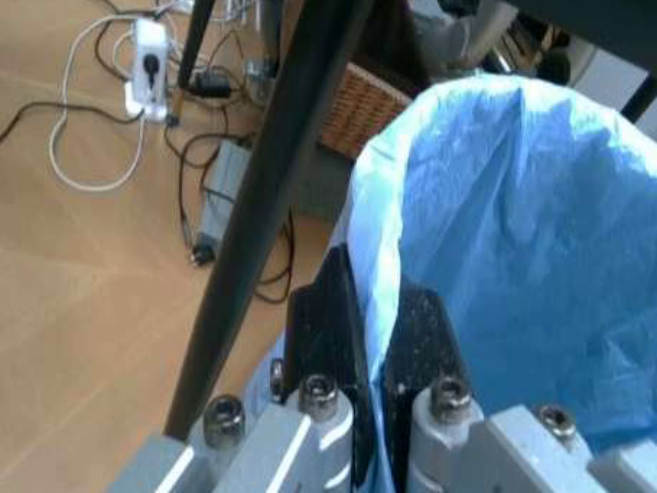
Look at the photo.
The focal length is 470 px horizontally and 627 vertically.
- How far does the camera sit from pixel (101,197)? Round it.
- About 0.98 m from the camera.
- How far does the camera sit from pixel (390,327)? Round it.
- About 0.10 m from the camera.
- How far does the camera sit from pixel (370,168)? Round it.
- About 0.12 m from the camera.
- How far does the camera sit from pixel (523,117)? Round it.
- About 0.18 m from the camera.
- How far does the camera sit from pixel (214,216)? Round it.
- About 1.02 m from the camera.
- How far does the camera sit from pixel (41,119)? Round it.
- About 1.02 m from the camera.
